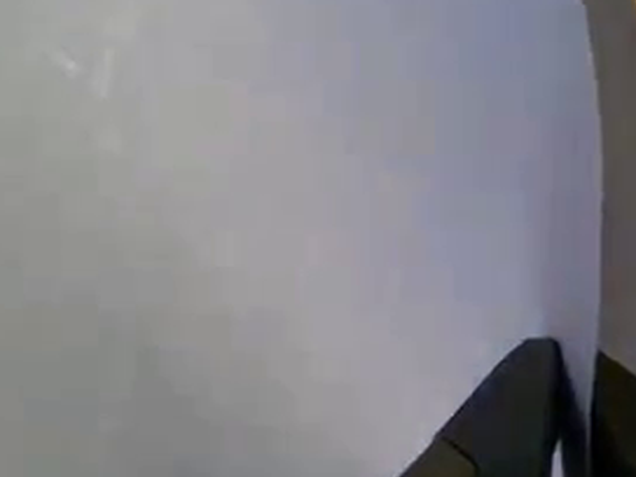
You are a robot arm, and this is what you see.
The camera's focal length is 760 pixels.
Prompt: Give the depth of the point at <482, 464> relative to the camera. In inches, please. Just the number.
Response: 2.6

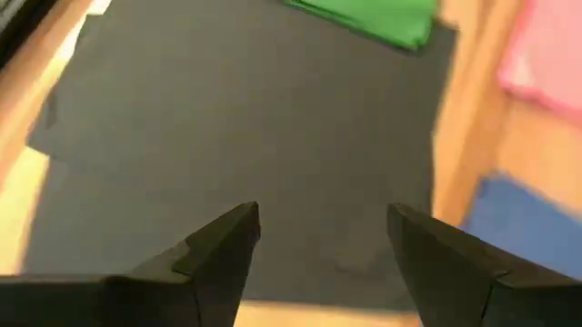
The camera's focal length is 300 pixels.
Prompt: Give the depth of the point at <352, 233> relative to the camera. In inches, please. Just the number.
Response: 9.0

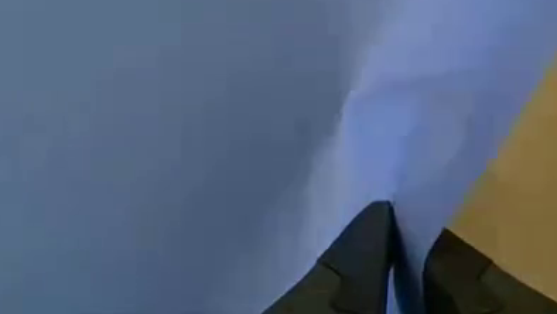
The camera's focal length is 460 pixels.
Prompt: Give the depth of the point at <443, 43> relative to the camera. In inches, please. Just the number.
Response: 5.8

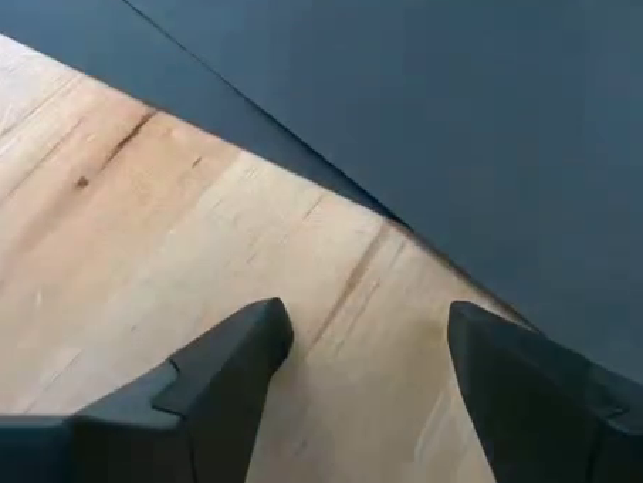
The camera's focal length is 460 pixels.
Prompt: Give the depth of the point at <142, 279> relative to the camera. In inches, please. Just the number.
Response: 4.4

